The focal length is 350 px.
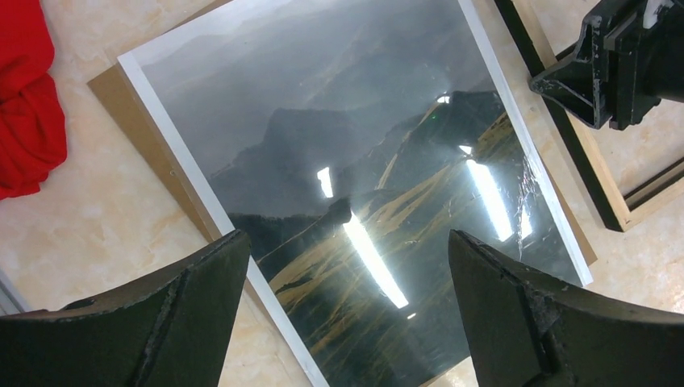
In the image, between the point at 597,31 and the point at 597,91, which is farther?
the point at 597,91

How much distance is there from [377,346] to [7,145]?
337 mm

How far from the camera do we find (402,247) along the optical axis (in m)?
0.33

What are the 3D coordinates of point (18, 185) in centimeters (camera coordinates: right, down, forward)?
(-23.1, -0.5, 24.2)

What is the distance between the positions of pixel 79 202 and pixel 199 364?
0.27 m

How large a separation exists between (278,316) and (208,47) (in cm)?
24.4

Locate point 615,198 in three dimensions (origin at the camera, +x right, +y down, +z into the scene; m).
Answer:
(0.266, 0.005, 0.343)

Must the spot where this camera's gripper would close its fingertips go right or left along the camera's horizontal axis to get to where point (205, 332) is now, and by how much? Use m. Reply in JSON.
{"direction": "left", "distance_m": 0.043}

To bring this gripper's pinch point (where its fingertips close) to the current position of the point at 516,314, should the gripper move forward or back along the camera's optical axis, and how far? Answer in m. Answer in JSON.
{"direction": "back", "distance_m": 0.059}

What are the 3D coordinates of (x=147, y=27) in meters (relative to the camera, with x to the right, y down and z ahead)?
(-0.167, -0.139, 0.288)

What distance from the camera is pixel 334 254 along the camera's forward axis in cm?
32.3

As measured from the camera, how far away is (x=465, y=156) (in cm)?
33.1

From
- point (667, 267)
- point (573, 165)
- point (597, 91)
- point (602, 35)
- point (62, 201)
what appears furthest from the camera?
point (667, 267)

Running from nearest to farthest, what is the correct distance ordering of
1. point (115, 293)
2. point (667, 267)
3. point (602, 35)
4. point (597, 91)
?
point (115, 293) → point (602, 35) → point (597, 91) → point (667, 267)

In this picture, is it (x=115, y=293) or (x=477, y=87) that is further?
(x=477, y=87)

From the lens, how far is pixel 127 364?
0.07 meters

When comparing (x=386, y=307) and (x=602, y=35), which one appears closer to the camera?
(x=602, y=35)

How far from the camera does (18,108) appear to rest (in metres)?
0.25

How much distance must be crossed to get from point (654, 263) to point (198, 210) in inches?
18.55

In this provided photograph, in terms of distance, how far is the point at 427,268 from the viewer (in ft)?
1.10

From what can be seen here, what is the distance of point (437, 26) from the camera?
316 mm

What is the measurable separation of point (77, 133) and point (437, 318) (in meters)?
0.36

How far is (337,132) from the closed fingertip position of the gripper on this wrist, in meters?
0.18

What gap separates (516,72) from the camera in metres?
0.33

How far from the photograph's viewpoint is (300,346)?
1.068 feet

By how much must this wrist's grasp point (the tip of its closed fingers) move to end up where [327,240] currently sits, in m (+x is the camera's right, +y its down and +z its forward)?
(-0.019, 0.024, 0.171)

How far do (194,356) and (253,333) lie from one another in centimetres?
24.3
